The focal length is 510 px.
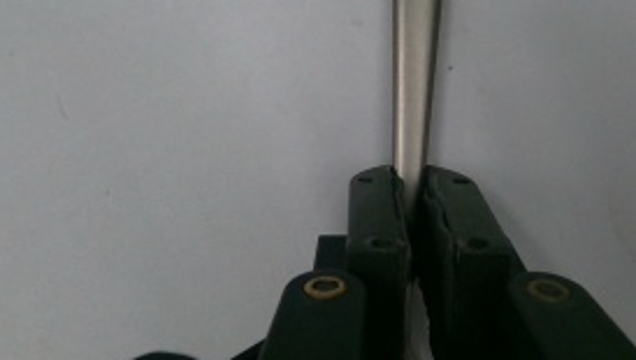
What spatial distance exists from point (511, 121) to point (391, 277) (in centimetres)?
5.4

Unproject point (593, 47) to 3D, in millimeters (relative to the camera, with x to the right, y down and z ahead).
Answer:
(59, -28, 103)

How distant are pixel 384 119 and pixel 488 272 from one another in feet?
0.16

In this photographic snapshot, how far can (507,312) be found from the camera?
6.6cm

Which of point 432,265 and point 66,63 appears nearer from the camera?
point 432,265

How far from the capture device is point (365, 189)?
8.5 centimetres

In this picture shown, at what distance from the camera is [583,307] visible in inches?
2.44

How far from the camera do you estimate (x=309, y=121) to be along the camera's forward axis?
110 mm

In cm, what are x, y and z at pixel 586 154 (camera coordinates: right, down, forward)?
(5.8, -0.5, 10.4)

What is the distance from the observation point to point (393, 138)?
0.336 ft

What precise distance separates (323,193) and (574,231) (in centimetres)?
5.5

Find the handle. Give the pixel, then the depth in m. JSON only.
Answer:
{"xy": [421, 31], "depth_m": 0.104}

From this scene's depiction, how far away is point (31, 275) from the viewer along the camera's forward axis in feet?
0.39

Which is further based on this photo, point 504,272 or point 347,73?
point 347,73

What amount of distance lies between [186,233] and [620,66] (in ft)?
0.33

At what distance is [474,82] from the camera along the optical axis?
10.6 cm

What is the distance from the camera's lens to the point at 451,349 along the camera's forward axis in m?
0.07

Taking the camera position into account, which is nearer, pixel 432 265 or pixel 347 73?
pixel 432 265
